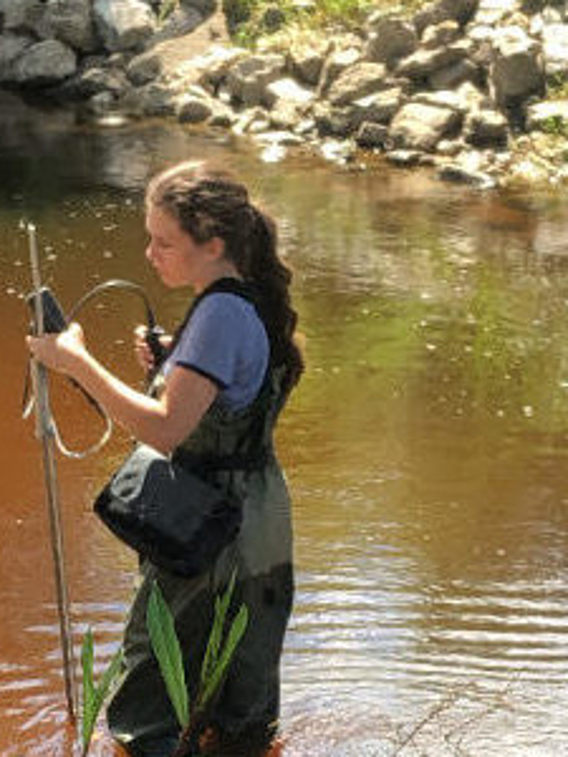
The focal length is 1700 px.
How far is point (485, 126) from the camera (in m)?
13.523
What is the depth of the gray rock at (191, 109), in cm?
1508.6
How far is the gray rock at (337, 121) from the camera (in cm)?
1417.2
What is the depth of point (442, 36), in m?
14.664
